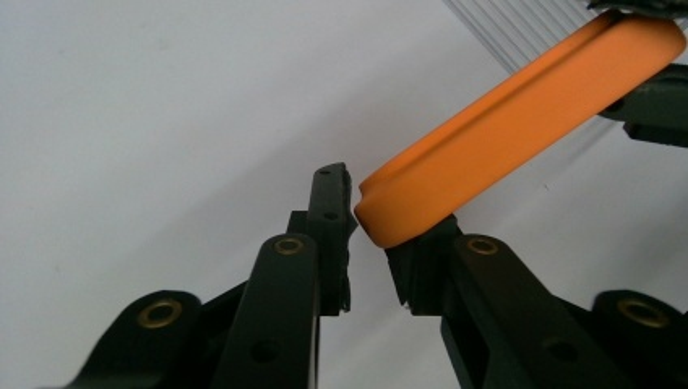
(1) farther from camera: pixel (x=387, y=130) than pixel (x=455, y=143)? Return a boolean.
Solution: true
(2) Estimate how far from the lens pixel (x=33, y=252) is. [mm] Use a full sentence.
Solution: In this image, the depth of pixel (x=33, y=252) is roughly 205 mm.
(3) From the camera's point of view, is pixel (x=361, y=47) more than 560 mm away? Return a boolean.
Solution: false
